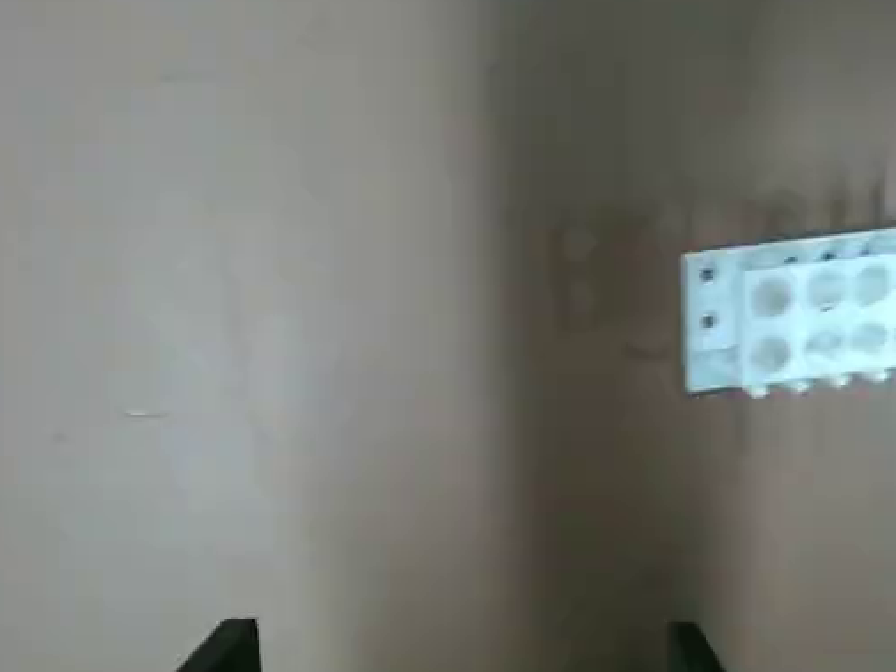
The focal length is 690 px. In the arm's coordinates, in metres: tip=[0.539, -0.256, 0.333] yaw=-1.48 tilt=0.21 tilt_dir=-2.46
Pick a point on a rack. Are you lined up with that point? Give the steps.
Rack: pixel (864, 312)
Where the gripper would land: (439, 338)
Error right in the image ≈ 0.245 m
Error up in the image ≈ 0.027 m
Image right, in the arm's axes = (cos(yaw), sin(yaw)) = (cos(-1.48), sin(-1.48)) = (0.091, -0.996)
Image up, in the arm's axes = (-sin(yaw), cos(yaw)) = (0.996, 0.091)
Move = error right × image right + error up × image up = 0.245 × (0.091, -0.996) + 0.027 × (0.996, 0.091) = (0.049, -0.242) m
New position = tip + move = (0.539, -0.256) + (0.049, -0.242) = (0.588, -0.498) m
Distance to move = √(0.049² + (-0.242)²) = 0.247 m
Lined up (within 0.02 m)? 0.247 ≥ 0.02, so no
